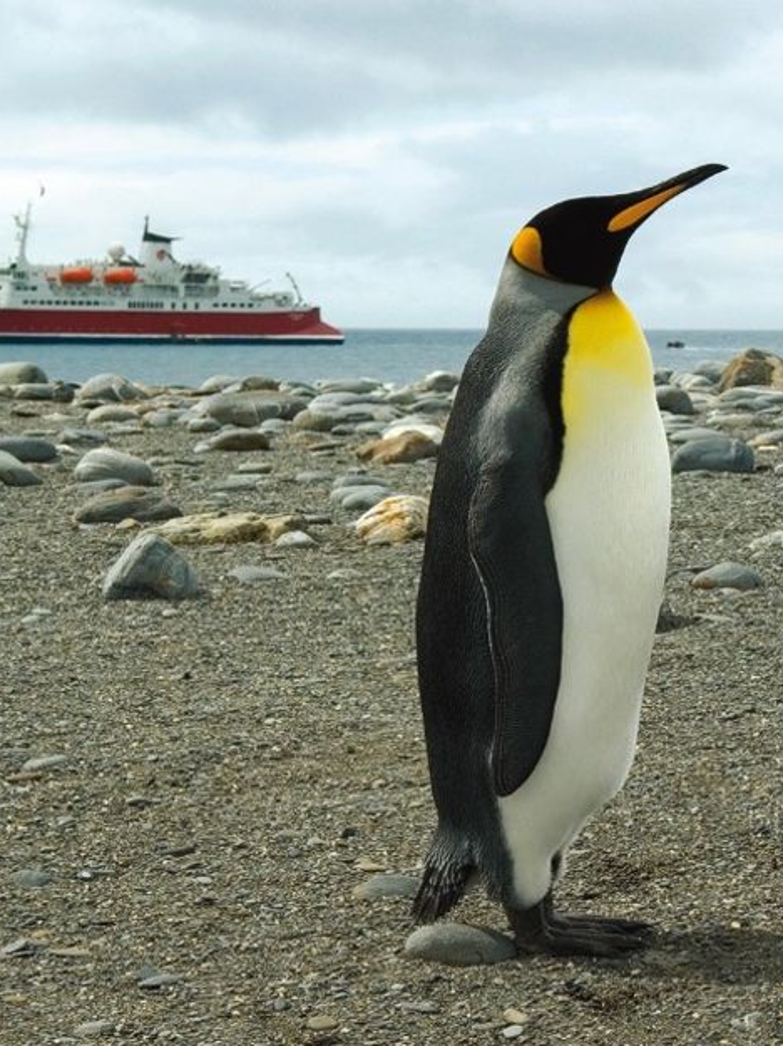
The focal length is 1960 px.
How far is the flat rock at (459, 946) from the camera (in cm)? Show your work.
Opposite edges: (407, 936), (518, 955)
Actual size ≈ 17.9 cm
Size in pixels = √((518 − 407)² + (955 − 936)²) = 113 px
Depth = focal length × actual size ÷ size in pixels = 1960 × 17.9 ÷ 113 = 310.5 cm
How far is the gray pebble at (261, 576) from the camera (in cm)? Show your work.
Opposite edges: (227, 575), (287, 575)
Actual size ≈ 20.1 cm
Size in pixels = 287 − 227 = 60 px
Depth = focal length × actual size ÷ size in pixels = 1960 × 20.1 ÷ 60 = 656.6 cm
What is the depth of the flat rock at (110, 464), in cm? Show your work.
Opposite edges: (72, 469), (156, 474)
Actual size ≈ 40.0 cm
Size in pixels = √((156 − 72)² + (474 − 469)²) = 84 px
Depth = focal length × actual size ÷ size in pixels = 1960 × 40.0 ÷ 84 = 933.3 cm
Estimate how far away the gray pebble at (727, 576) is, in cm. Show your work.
Opposite edges: (691, 580), (763, 582)
Actual size ≈ 23.1 cm
Size in pixels = √((763 − 691)² + (582 − 580)²) = 72 px
Depth = focal length × actual size ÷ size in pixels = 1960 × 23.1 ÷ 72 = 628.8 cm
